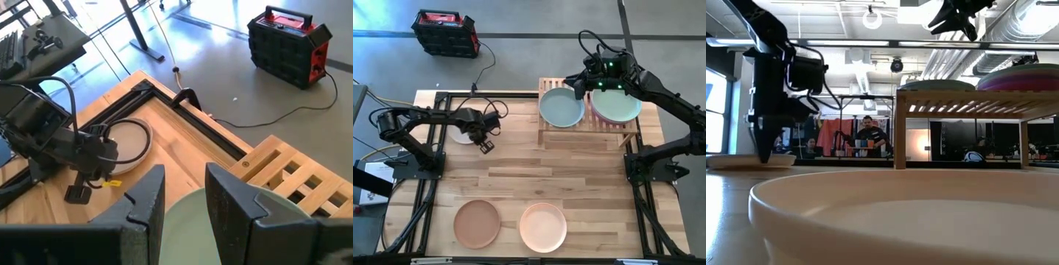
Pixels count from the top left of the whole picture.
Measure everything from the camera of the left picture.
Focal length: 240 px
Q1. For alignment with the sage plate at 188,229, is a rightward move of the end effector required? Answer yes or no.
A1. yes

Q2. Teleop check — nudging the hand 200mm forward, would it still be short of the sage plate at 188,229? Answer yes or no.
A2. no

